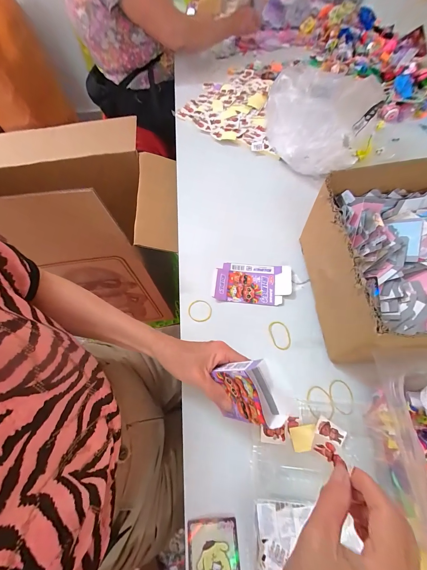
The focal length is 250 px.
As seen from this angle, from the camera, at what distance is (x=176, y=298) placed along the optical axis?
100.3cm

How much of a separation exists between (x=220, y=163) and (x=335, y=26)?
71.4 centimetres

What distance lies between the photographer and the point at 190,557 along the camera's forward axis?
0.31 metres

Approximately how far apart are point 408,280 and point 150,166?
2.340 ft

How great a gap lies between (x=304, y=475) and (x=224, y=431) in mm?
120

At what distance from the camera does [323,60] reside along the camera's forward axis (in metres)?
0.84

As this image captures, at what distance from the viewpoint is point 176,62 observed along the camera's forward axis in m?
0.90

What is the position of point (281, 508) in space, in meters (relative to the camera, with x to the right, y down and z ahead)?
(0.088, 0.288, 0.318)

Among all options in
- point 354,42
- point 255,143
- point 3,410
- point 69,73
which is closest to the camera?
point 3,410

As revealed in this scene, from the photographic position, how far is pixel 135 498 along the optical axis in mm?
324

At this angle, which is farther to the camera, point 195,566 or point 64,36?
point 64,36

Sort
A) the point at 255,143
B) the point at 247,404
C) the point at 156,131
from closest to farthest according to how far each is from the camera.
the point at 247,404 < the point at 255,143 < the point at 156,131

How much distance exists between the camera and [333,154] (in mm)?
545

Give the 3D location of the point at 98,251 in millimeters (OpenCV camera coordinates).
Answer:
(-263, -76, 562)

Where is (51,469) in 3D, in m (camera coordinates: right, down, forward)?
(-0.146, 0.166, 0.222)

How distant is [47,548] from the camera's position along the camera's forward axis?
0.19 metres

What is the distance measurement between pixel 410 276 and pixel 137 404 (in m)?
0.47

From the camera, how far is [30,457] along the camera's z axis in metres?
0.22

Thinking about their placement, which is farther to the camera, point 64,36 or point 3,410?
point 64,36

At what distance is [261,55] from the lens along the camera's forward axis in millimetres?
866

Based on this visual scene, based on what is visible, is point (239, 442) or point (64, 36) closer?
point (239, 442)

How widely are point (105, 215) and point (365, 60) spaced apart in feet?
3.08

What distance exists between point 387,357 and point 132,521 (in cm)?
39.0
